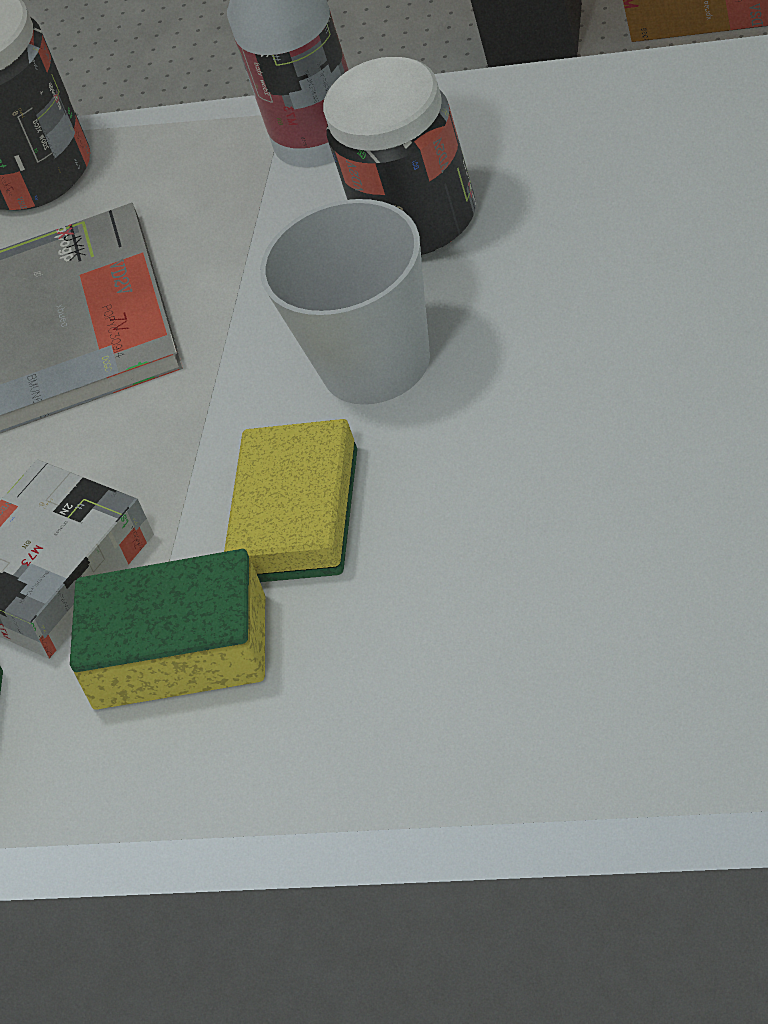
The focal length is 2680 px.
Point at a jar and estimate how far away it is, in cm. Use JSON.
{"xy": [400, 146], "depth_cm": 146.6}
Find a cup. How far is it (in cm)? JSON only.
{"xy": [348, 274], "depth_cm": 147.1}
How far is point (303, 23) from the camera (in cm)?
152.6
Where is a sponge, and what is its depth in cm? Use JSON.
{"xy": [294, 499], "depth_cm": 138.9}
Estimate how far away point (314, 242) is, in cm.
145.4
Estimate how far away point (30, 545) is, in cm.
140.3
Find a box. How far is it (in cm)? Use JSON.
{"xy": [59, 549], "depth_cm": 139.6}
